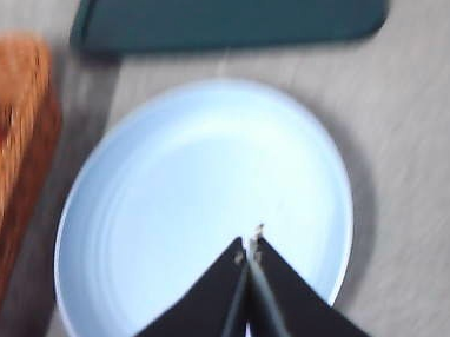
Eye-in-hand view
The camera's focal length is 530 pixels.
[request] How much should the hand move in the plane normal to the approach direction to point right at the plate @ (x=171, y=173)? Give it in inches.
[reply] left: 2.2 in / down: 3.3 in
